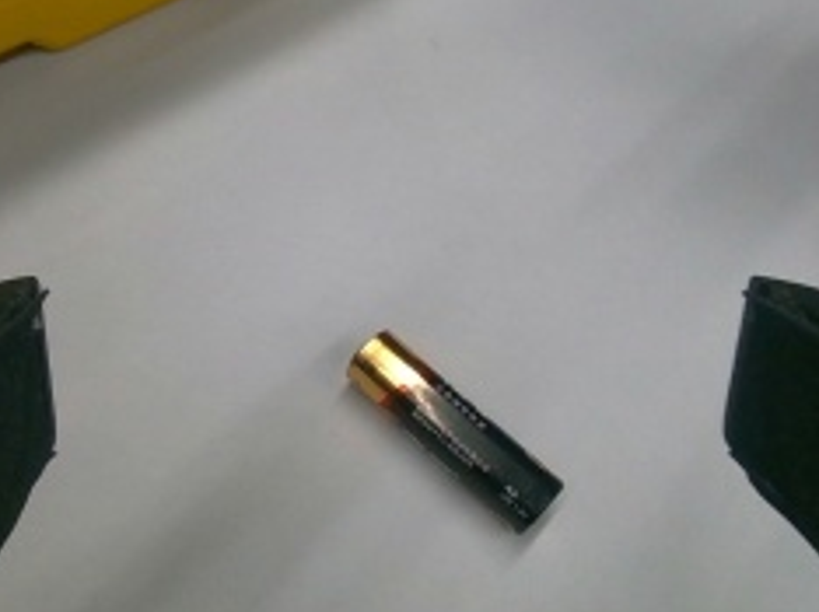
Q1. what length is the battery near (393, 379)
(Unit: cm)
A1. Roughly 5 centimetres

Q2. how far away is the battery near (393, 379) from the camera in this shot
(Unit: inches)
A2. Roughly 6 inches

